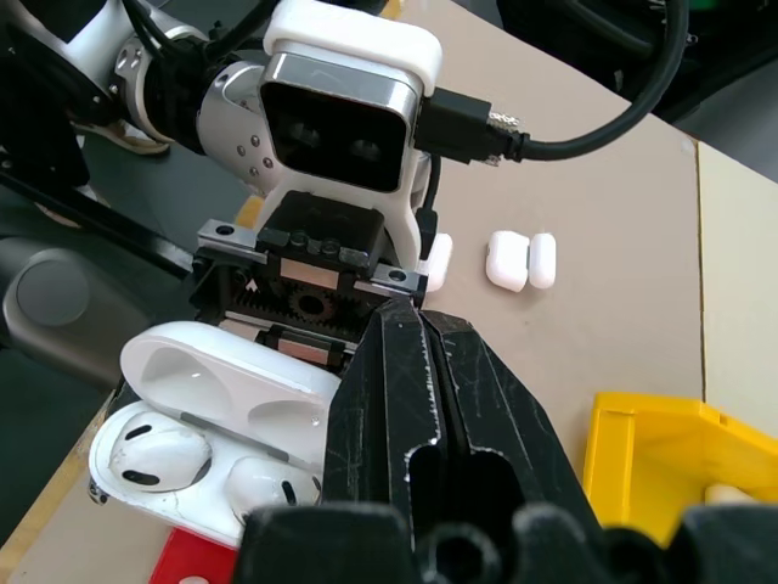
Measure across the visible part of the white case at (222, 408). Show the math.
True size ≈ 4.3 cm
Opposite edges: (177, 525), (249, 341)
Size in pixels = sqrt((249 - 177)^2 + (525 - 341)^2) = 198 px
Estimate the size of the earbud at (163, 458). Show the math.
True size ≈ 1.9 cm
Opposite edges: (119, 436), (201, 477)
Size in pixels = sqrt((201 - 119)^2 + (477 - 436)^2) = 92 px
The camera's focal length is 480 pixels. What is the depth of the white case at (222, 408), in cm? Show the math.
Depth = focal length * true size / size in pixels = 480 * 4.3 / 198 = 10.4 cm
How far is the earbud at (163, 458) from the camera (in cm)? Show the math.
Depth = focal length * true size / size in pixels = 480 * 1.9 / 92 = 9.9 cm
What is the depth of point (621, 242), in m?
0.457
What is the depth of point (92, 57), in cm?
24.8
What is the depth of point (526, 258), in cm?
38.3
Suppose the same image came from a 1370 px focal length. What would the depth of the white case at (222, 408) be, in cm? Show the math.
Depth = focal length * true size / size in pixels = 1370 * 4.3 / 198 = 29.8 cm
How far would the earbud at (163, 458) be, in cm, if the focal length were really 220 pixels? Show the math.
Depth = focal length * true size / size in pixels = 220 * 1.9 / 92 = 4.5 cm
